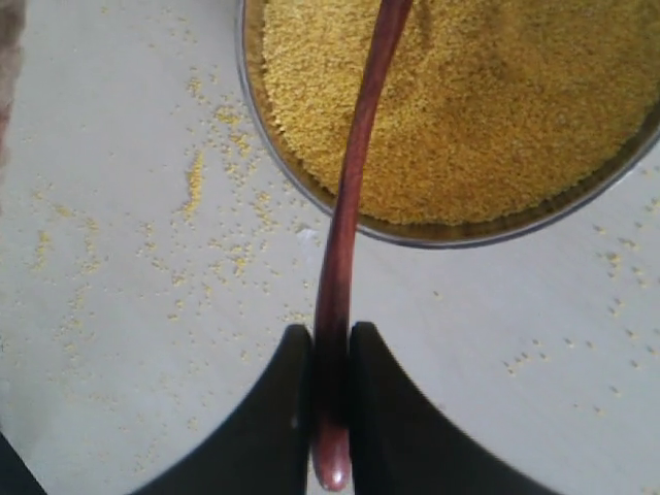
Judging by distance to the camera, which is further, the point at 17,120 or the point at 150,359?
the point at 17,120

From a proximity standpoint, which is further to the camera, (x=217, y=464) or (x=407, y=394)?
(x=407, y=394)

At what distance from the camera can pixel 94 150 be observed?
0.315 meters

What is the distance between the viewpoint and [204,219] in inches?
11.04

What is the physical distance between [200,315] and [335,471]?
203mm

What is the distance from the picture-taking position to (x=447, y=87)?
0.172 metres

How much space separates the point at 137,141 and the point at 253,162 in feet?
0.270

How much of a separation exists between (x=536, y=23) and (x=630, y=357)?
127mm

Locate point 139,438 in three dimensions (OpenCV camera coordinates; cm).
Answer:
(-12.0, 13.5, 32.6)

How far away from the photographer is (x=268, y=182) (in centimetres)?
25.8

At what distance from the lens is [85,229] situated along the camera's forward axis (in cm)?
32.7

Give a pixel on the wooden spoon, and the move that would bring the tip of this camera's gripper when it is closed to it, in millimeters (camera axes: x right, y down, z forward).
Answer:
[355, 155], offset (7, -49, 3)

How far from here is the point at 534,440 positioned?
213 mm

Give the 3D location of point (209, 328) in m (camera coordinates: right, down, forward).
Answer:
(-0.067, 0.058, 0.288)

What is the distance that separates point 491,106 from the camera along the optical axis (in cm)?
16.6

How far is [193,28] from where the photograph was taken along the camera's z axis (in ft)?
0.883

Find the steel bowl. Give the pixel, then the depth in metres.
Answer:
[309, 155], 0.183 metres

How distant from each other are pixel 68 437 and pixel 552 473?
0.317m

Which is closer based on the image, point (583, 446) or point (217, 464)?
point (217, 464)
